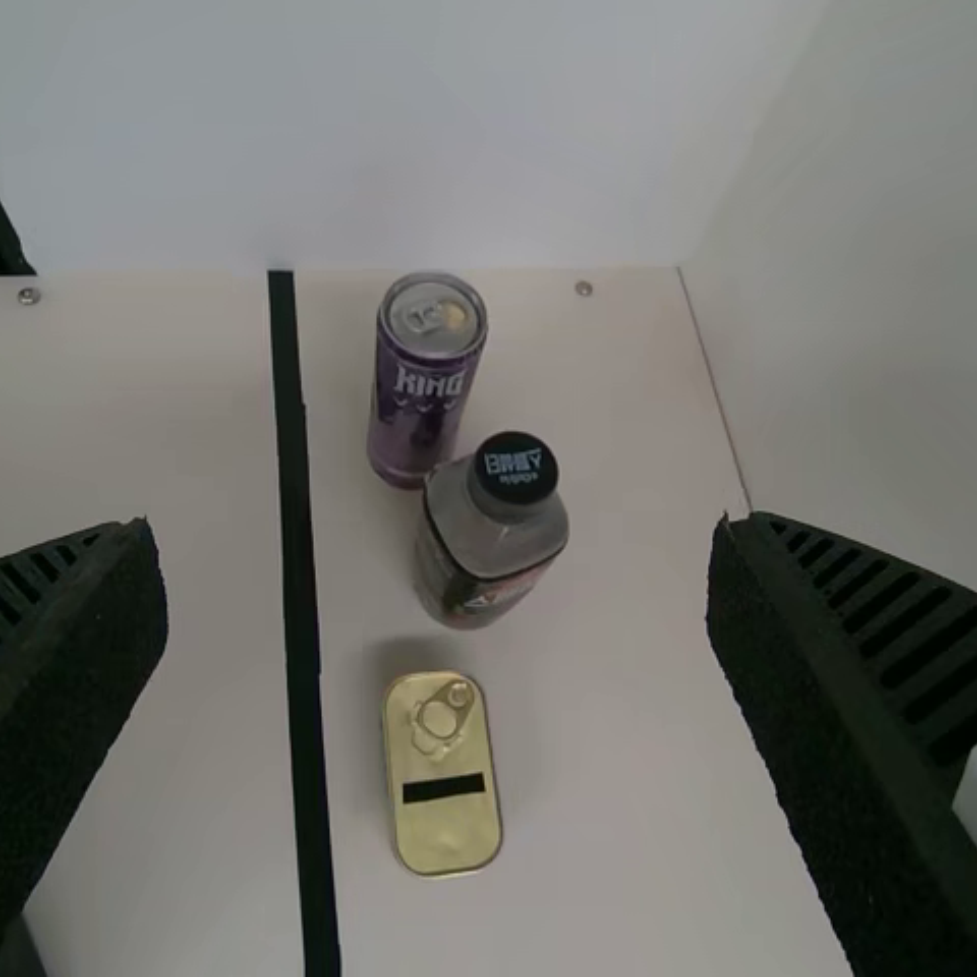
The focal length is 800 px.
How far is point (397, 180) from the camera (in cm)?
52.4
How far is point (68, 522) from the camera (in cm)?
48.0
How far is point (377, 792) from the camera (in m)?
0.445
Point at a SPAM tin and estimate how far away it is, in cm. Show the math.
Location: (444, 811)
Endpoints: (426, 673), (454, 874)
Size in the image = sqrt((454 - 426)^2 + (874 - 673)^2) = 203 px
Physical size: about 10.0 cm
Distance = focal length * physical size / size in the image = 800 * 10.0 / 203 = 39.4 cm
